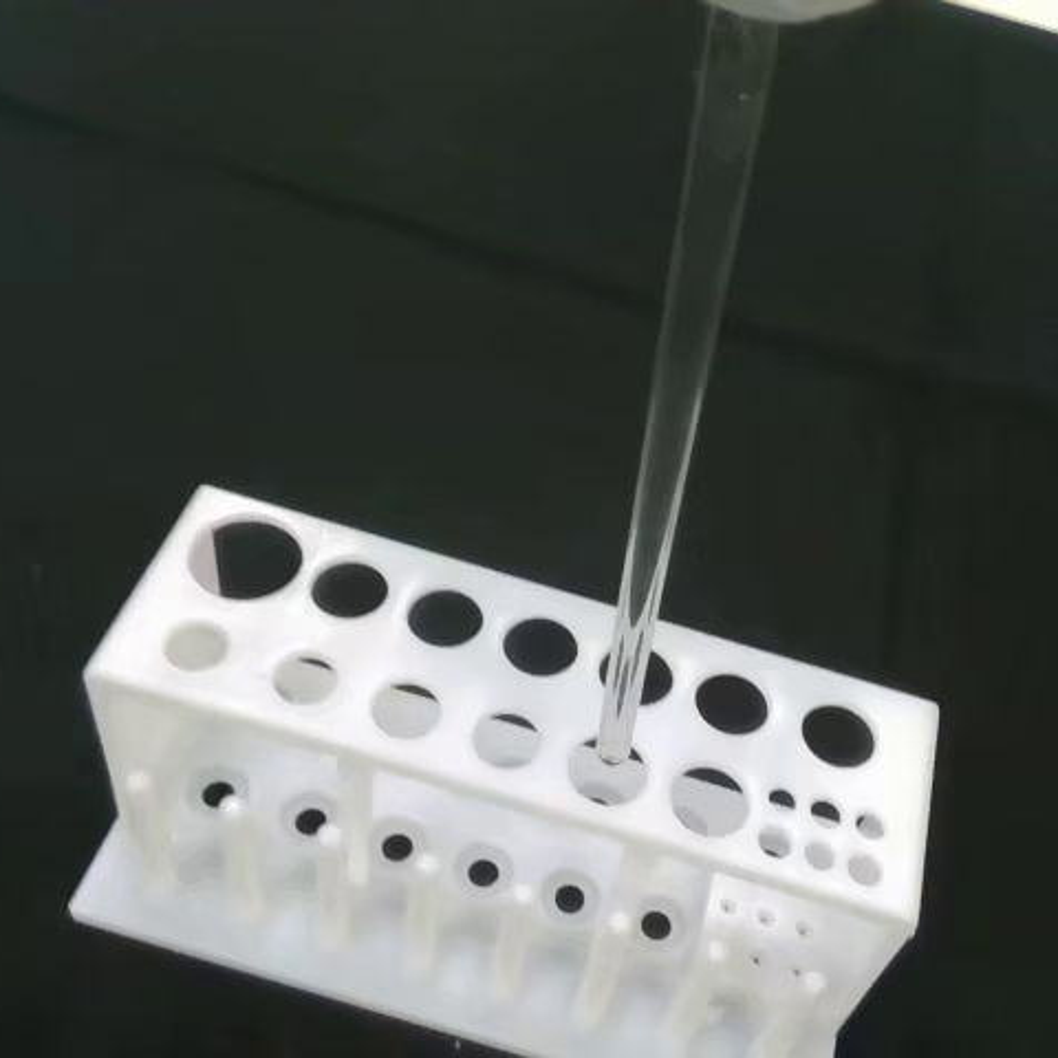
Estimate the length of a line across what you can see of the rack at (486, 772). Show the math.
Real size: about 22.7 cm
Edge pixels: (86, 687), (912, 934)
Apparent size = sqrt((912 - 86)^2 + (934 - 687)^2) = 862 px
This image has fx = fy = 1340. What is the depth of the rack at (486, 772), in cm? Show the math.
Distance = focal length * real size / apparent size = 1340 * 22.7 / 862 = 35.3 cm
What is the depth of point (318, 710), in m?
0.357
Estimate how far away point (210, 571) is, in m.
0.395
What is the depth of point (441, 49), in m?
0.716
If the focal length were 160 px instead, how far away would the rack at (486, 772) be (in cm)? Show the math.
Distance = focal length * real size / apparent size = 160 * 22.7 / 862 = 4.2 cm
